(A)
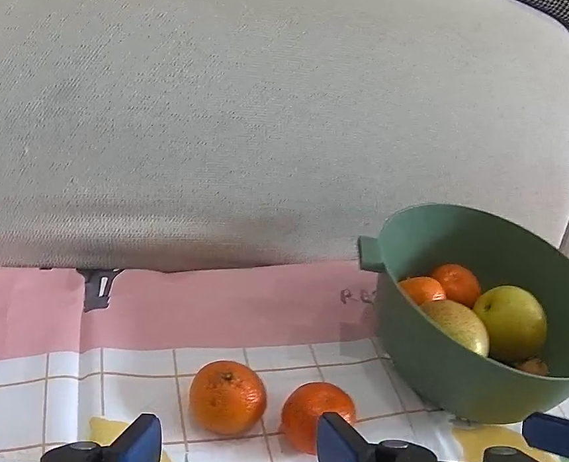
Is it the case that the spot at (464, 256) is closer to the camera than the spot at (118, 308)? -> No.
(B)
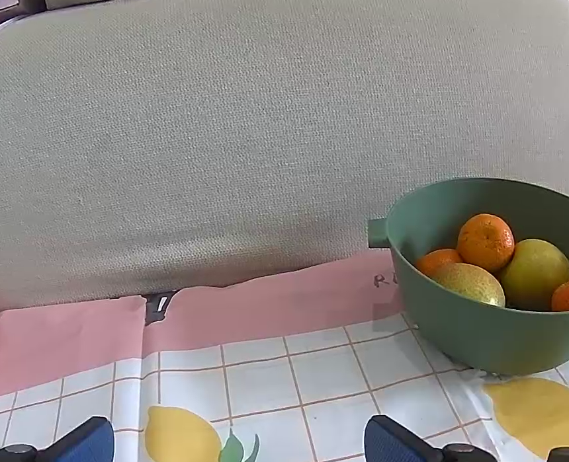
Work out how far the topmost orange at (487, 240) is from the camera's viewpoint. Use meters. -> It's about 0.368 m away.
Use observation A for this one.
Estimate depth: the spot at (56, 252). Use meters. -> I'd say 0.395 m.
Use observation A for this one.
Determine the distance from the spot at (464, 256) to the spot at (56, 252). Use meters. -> That's roughly 0.360 m.
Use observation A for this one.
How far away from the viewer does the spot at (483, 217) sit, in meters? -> 0.415 m.
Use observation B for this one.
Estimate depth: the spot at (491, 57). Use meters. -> Roughly 0.482 m.
